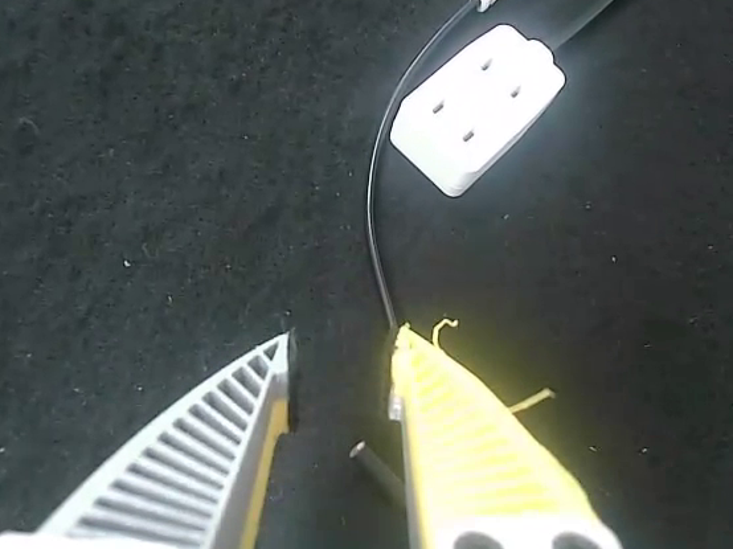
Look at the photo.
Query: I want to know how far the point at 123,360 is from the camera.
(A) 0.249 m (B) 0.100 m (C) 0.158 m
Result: (C)
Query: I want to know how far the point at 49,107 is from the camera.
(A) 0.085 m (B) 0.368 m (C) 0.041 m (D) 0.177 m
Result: (D)
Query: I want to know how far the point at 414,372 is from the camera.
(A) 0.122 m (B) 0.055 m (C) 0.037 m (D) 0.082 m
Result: (A)
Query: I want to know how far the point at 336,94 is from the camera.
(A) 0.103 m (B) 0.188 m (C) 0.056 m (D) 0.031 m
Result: (B)
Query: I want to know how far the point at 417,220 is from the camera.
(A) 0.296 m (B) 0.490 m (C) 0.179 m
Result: (C)
